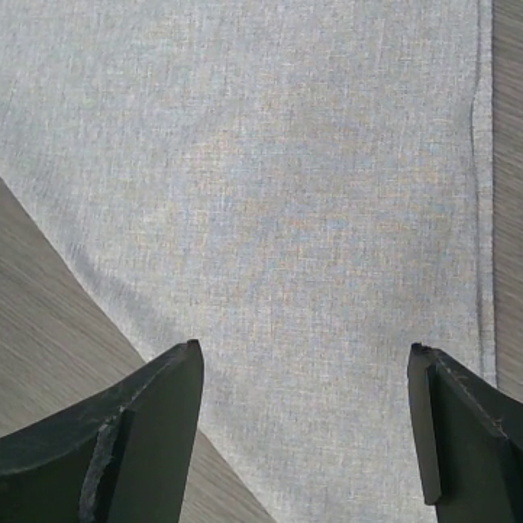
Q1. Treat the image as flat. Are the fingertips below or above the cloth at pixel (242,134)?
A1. below

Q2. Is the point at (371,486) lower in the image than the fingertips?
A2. yes

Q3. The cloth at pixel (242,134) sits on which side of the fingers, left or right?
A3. left

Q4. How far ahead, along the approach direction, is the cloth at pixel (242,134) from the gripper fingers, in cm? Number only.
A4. 21

